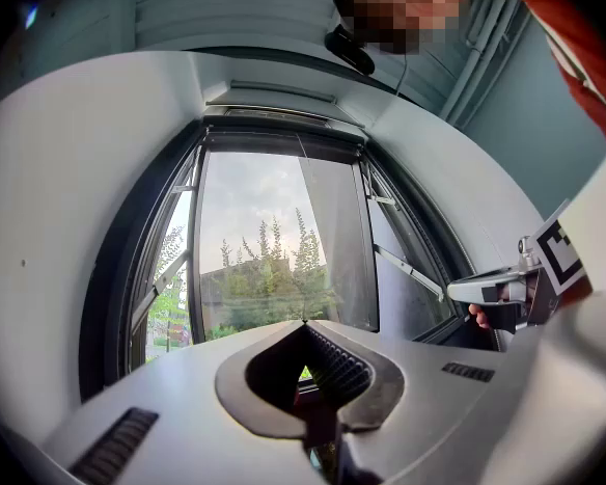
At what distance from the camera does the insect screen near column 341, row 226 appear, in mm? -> 633 mm.
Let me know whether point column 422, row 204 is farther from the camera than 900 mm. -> No.
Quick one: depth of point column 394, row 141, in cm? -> 52.9 cm.
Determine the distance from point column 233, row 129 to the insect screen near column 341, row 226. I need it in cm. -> 57.3 cm.
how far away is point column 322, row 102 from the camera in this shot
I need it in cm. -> 88.2 cm.
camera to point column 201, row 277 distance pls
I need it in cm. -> 46.3 cm.
